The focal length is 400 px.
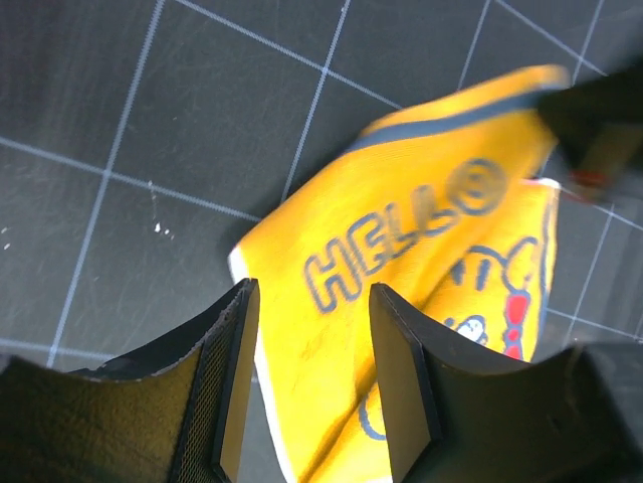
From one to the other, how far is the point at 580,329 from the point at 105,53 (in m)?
0.46

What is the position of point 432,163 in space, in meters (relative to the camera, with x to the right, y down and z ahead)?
(0.079, -0.057, 0.281)

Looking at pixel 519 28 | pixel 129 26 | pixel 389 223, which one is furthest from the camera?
pixel 519 28

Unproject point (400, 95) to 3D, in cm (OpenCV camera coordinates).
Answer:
(5.6, -10.7, 28.4)

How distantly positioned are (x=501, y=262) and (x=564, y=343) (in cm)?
15.3

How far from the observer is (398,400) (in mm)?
100

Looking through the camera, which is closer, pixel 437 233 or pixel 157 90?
pixel 157 90

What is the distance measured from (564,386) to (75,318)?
0.847ft

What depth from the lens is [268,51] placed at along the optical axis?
0.811 feet

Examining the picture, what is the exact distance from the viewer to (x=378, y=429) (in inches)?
11.52

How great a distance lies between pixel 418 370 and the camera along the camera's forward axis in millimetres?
80

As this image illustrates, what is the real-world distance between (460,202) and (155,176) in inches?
8.25

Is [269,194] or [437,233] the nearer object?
[269,194]

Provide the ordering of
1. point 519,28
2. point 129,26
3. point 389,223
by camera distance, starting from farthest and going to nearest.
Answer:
point 519,28 → point 389,223 → point 129,26

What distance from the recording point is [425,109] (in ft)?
0.92

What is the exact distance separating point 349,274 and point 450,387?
214 millimetres

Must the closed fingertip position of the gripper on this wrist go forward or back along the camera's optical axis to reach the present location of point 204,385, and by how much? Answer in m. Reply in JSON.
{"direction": "back", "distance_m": 0.069}

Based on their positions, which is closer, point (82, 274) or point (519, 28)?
point (82, 274)

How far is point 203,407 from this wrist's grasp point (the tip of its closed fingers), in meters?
0.07

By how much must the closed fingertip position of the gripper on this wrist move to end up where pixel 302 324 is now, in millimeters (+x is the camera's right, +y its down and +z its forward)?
(-10, 37, 121)

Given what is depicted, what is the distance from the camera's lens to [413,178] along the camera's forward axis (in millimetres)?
280

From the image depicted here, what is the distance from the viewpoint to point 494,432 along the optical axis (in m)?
0.05

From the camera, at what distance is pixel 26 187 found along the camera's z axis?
21.3 centimetres

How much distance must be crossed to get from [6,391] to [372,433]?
29.5 cm

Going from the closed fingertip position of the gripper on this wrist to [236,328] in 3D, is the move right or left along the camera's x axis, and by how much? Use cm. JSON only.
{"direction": "left", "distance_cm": 2.1}

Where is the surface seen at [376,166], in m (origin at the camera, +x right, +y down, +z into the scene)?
(0.037, -0.053, 0.270)

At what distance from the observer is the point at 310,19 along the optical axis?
0.831 ft
